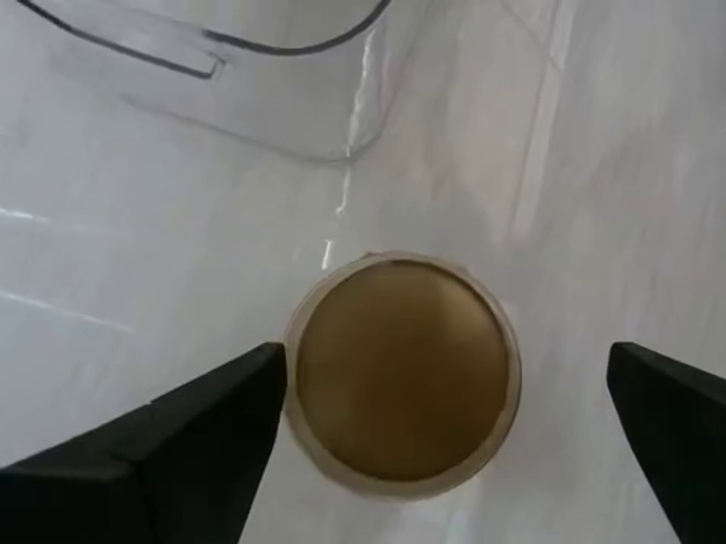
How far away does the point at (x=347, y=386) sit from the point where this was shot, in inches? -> 4.6
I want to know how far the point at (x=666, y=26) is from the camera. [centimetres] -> 24.8
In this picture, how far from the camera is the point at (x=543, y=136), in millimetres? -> 241
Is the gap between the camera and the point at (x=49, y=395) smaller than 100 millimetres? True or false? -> False.
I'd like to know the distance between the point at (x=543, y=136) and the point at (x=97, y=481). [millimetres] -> 239
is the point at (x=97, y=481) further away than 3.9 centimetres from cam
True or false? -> True.
